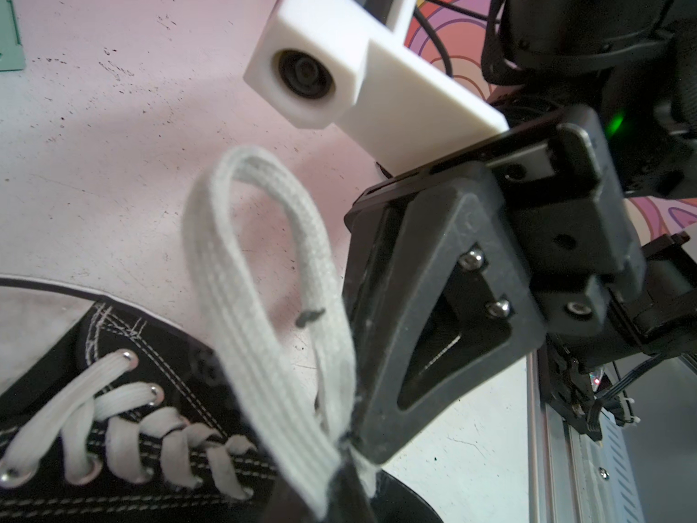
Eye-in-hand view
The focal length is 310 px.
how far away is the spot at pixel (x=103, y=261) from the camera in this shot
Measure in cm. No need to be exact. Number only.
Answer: 16
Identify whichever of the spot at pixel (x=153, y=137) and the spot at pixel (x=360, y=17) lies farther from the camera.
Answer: spot at pixel (x=153, y=137)
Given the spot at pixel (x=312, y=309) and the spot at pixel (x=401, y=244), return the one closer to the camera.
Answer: spot at pixel (x=312, y=309)
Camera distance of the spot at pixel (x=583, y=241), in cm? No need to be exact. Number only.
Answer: 11
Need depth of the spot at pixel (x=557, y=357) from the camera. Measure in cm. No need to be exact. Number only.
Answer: 36
